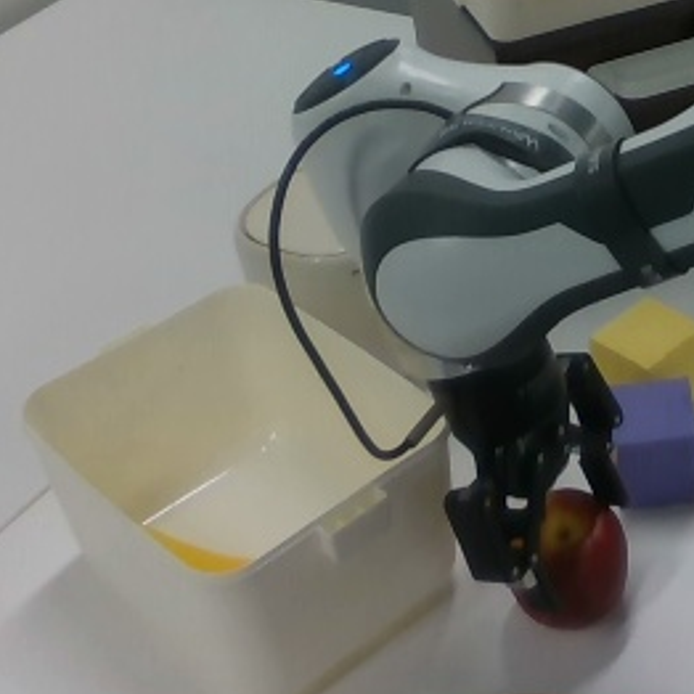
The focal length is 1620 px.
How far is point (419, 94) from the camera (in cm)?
82.3
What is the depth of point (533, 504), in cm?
92.8
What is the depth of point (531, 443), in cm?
94.0
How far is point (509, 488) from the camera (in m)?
0.924
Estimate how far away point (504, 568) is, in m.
0.910
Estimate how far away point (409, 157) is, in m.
0.834
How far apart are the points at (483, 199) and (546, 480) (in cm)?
27.3
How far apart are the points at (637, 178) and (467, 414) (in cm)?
26.9
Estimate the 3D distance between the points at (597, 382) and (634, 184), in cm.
33.0
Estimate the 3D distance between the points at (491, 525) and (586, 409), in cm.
13.6
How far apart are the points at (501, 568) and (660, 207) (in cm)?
31.1
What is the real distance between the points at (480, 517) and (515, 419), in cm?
5.7
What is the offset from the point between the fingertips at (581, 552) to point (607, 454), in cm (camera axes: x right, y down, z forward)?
1.6, -5.8, 1.0
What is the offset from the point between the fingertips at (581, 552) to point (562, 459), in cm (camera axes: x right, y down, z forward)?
-1.1, -6.2, -2.7
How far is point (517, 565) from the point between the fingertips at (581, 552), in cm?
7.3
